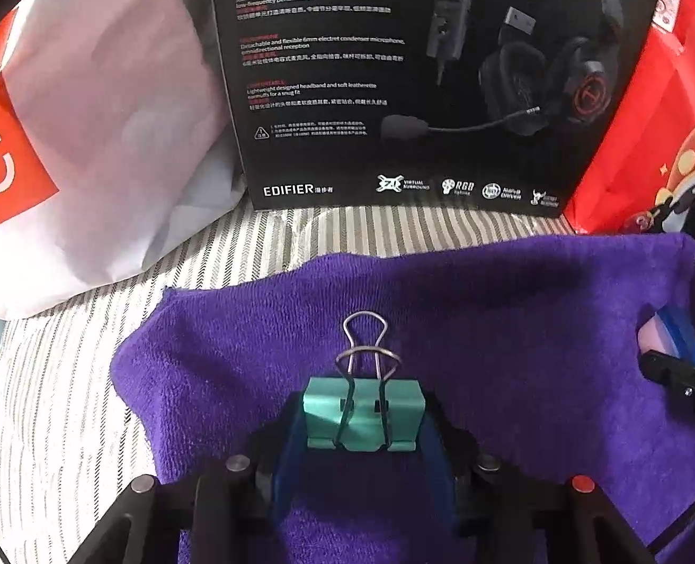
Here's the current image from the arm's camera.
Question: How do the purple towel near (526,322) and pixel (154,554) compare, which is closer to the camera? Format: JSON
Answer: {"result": "pixel (154,554)"}

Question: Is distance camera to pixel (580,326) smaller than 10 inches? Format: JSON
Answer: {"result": true}

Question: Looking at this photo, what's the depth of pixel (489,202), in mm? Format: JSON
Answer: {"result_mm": 187}

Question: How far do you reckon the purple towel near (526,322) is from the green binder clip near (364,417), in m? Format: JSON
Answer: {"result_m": 0.094}

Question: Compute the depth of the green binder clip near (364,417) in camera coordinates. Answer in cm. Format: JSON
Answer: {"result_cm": 10.0}

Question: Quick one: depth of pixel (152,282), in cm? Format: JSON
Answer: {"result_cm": 16.4}

